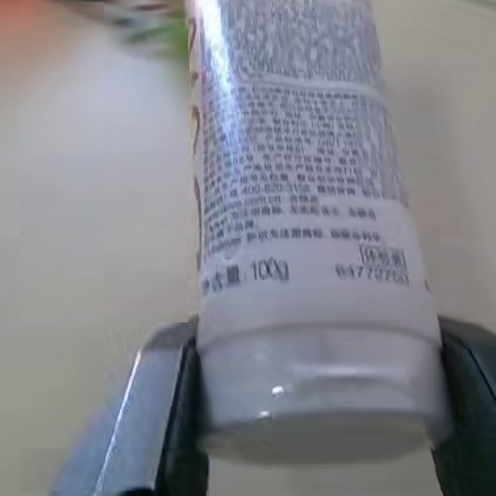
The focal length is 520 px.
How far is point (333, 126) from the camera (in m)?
0.096
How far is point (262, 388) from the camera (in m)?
0.070
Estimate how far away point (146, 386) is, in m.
0.069
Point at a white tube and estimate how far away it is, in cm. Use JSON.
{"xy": [320, 344], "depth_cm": 7.2}
